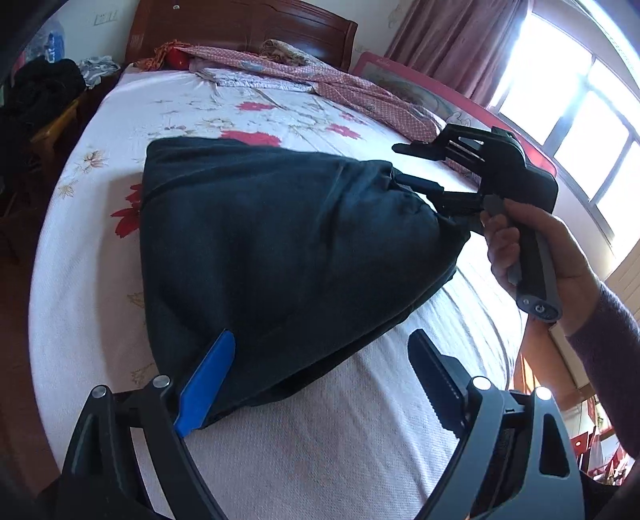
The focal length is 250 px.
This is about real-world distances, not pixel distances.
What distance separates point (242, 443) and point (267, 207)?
161mm

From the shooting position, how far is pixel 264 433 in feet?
0.395

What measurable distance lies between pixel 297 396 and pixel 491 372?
0.775 feet

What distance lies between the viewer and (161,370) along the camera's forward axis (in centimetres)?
9.7

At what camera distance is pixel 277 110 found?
521mm

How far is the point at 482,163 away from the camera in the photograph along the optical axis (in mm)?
186

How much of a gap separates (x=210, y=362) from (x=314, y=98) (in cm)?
99.3

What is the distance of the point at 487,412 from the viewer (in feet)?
0.166

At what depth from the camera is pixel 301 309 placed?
0.140m

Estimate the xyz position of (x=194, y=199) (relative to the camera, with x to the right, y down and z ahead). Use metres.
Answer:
(-0.090, -0.050, 0.158)

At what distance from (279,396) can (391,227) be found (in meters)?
0.159

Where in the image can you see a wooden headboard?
[240, 28]

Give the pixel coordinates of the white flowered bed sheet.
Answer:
(100,280)

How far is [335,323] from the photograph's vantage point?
0.135 meters

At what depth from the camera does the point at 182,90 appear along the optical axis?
1.596 feet

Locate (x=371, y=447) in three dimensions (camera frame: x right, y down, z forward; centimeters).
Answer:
(3.6, 12.3, 13.3)

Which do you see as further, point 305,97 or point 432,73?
point 432,73

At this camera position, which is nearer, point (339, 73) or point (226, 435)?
point (226, 435)

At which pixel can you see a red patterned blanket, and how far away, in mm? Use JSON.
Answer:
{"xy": [340, 85], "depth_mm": 888}

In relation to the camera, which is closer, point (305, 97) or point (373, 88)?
point (305, 97)
